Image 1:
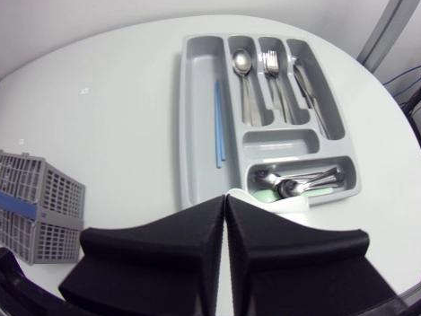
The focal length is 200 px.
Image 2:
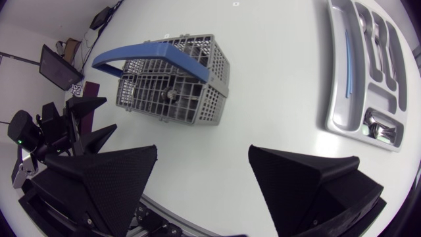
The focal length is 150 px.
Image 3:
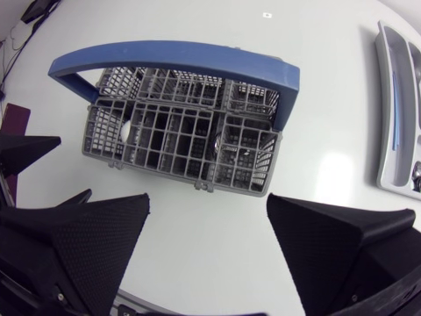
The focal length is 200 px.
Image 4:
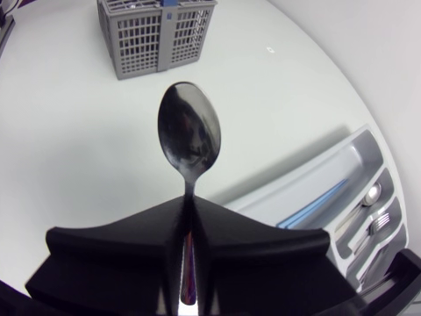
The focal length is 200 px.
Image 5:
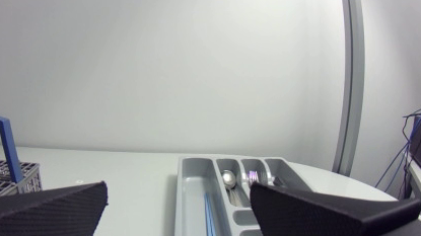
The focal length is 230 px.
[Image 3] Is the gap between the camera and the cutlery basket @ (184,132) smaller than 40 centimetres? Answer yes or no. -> yes
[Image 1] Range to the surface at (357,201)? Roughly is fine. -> 29 centimetres
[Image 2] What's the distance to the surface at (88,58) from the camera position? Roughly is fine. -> 74 centimetres
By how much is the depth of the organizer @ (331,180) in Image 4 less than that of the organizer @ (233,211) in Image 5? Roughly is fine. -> 7 centimetres
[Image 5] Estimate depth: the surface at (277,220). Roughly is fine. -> 9 centimetres
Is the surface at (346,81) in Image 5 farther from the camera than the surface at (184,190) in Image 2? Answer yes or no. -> yes
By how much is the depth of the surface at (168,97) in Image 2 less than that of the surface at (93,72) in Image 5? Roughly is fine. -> 48 centimetres
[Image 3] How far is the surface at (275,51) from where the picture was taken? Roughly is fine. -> 31 centimetres
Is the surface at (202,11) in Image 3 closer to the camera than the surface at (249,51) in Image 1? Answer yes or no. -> yes
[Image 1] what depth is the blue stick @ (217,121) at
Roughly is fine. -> 35 centimetres
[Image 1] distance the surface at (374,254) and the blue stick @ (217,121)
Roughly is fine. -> 38 centimetres
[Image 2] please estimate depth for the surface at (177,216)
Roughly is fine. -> 33 centimetres
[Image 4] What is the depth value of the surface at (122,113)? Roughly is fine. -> 25 centimetres
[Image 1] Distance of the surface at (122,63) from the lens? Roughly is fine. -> 43 centimetres
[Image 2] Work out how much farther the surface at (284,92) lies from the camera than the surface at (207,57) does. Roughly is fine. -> 5 centimetres
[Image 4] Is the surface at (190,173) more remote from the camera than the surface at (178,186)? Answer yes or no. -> no
